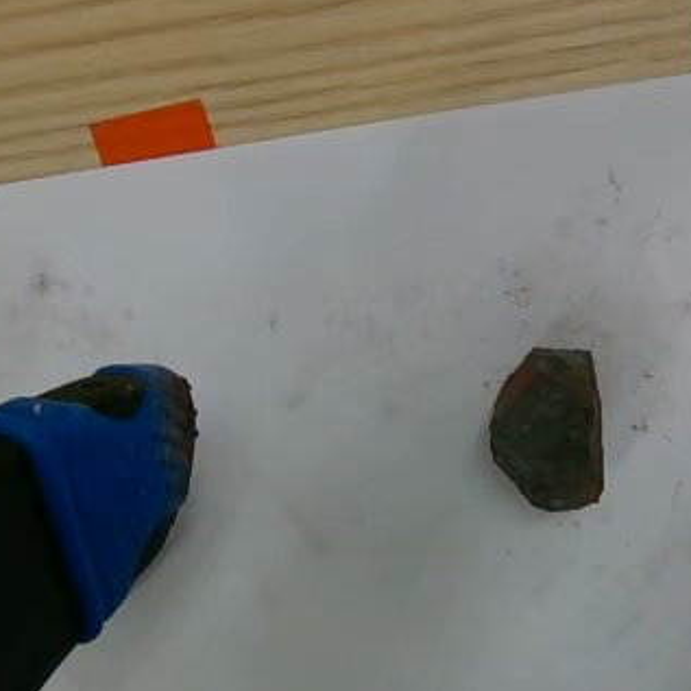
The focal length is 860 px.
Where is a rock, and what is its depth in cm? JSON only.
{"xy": [548, 426], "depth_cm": 13.9}
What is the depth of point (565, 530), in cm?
16.3
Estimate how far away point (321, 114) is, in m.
0.142
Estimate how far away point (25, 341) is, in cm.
15.5
